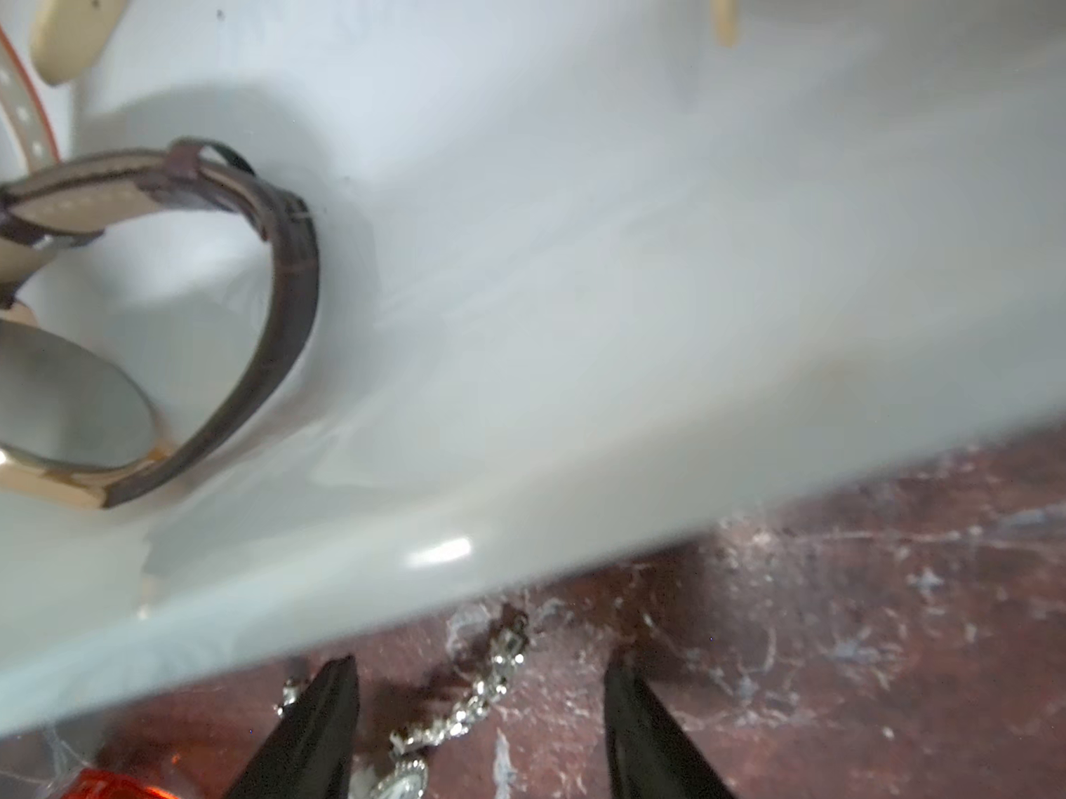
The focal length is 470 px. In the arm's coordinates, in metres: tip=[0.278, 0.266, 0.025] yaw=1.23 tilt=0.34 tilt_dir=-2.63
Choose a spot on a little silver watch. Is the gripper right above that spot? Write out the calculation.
Little silver watch: pixel (395, 789)
Where the gripper would land: (491, 635)
Error right in the picture ≈ -0.025 m
Error up in the picture ≈ -0.048 m
Picture right, in the arm's axes = (cos(yaw), sin(yaw)) = (cos(1.23), sin(1.23)) = (0.334, 0.942)
Picture up, in the arm's axes = (-sin(yaw), cos(yaw)) = (-0.942, 0.334)
Move = error right · picture right + error up · picture up = -0.025 · (0.334, 0.942) + (-0.048) · (-0.942, 0.334) = (0.037, -0.040) m
Goal = tip + move = (0.278, 0.266) + (0.037, -0.040) = (0.315, 0.226) m
Length of the move = √(0.037² + (-0.040)²) = 0.054 m
Lined up (within 0.02 m)? 0.054 ≥ 0.02, so no
